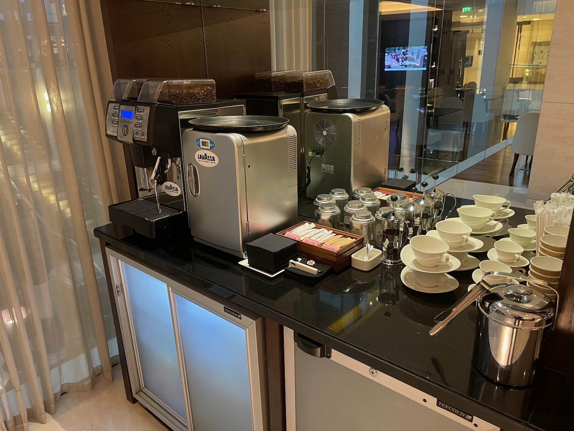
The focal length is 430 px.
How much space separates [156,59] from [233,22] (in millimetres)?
535

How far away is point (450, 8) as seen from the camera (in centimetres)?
360

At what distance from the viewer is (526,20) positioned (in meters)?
3.55

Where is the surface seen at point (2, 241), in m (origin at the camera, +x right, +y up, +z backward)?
(-1.19, -0.11, -1.79)

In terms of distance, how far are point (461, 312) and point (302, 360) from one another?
484 mm

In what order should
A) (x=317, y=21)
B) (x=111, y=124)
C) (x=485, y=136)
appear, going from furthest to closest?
(x=485, y=136) > (x=317, y=21) > (x=111, y=124)

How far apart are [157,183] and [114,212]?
0.24 meters

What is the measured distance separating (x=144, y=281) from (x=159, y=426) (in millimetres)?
780

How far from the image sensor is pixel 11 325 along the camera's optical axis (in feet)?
6.39

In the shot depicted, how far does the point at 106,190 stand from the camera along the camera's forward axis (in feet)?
6.89

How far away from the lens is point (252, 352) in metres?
1.35

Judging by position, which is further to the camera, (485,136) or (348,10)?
(485,136)

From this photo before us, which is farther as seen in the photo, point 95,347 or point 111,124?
point 95,347

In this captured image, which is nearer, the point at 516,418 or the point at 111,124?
the point at 516,418

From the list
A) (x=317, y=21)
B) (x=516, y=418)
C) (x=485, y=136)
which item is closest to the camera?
(x=516, y=418)

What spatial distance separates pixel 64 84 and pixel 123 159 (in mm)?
422

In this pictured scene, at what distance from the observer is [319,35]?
3018mm

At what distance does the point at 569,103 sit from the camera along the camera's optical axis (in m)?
2.63

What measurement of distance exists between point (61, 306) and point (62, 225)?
412 mm

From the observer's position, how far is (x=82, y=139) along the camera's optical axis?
2.02 m

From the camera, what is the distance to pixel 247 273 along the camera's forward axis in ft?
4.78

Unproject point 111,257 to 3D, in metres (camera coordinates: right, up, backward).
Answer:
(-0.76, -0.18, -1.84)

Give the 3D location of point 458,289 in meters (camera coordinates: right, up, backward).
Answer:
(0.52, -0.22, -1.29)
